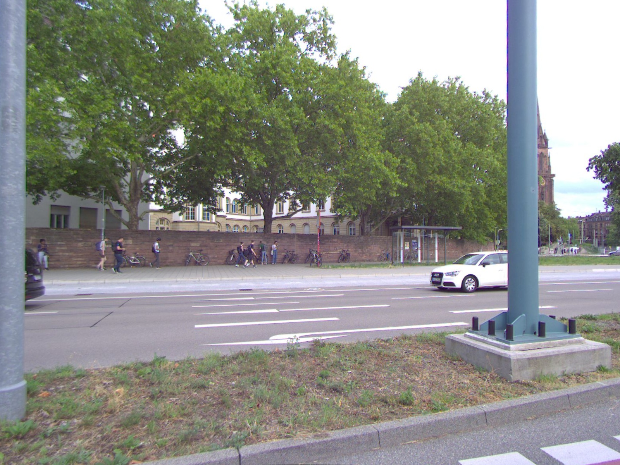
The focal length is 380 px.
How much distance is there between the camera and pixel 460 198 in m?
33.5

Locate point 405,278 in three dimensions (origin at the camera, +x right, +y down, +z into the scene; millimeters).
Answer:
(4577, 2121, 18277)

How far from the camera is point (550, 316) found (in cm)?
703

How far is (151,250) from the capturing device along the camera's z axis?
22.2 m

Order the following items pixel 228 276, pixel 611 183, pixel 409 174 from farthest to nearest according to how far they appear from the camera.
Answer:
pixel 611 183 > pixel 409 174 > pixel 228 276

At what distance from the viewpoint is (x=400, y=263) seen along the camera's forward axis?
24798 millimetres

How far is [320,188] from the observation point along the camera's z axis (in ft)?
78.7

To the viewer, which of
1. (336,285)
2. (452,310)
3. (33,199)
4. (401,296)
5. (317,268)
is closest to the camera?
(452,310)

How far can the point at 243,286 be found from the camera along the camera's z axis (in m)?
15.3

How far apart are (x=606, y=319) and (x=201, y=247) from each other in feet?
73.0

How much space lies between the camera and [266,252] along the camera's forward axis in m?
27.9

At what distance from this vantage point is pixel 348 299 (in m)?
10.8

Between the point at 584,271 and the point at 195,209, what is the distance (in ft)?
147

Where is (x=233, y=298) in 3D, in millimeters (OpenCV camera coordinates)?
(-2260, 1877, 11246)

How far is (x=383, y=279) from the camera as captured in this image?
702 inches

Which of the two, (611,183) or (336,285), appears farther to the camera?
(611,183)

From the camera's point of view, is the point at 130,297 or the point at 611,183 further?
the point at 611,183

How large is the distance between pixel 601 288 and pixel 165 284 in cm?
1615

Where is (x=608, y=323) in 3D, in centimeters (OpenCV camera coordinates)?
(473, 139, 607)

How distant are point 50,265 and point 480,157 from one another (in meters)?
32.6

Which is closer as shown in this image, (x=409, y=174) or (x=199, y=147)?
(x=199, y=147)

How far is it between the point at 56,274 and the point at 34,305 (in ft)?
3.53

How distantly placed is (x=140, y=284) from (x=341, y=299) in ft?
29.7
